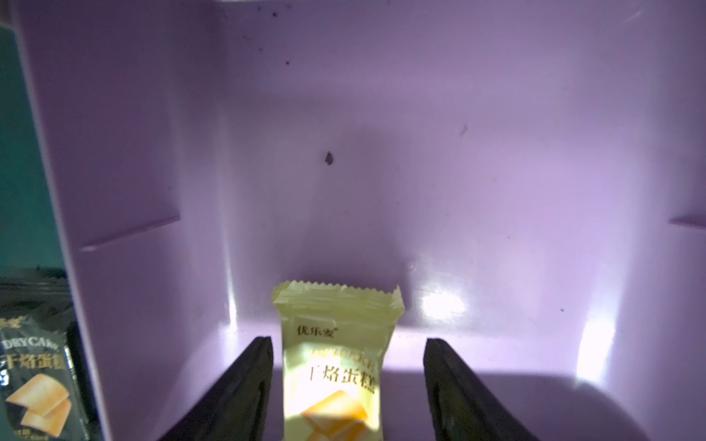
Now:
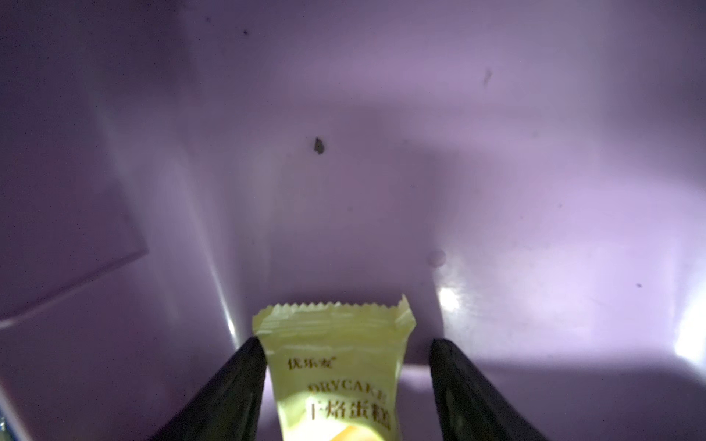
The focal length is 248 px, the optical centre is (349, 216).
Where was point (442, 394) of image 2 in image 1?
on the gripper
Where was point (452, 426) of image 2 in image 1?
on the gripper
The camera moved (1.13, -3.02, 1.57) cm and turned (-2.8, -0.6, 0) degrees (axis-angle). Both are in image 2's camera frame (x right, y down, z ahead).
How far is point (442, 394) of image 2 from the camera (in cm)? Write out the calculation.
Same point in image 1: it moves with the camera, so can't triangulate
Depth by eye ≈ 8.9 cm
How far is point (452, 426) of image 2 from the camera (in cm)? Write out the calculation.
Same point in image 1: it moves with the camera, so can't triangulate
Depth by eye ≈ 8.2 cm
